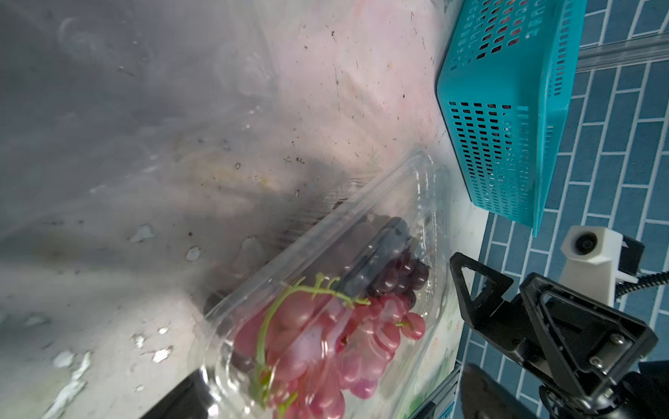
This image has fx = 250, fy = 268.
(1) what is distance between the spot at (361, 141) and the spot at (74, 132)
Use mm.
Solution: 166 mm.
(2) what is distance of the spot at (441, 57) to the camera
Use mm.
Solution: 295 mm.
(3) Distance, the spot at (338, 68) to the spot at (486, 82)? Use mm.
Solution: 158 mm.
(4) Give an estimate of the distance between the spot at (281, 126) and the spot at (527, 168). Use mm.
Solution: 302 mm.
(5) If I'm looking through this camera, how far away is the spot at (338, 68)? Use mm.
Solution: 181 mm.
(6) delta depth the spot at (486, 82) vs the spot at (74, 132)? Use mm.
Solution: 155 mm.
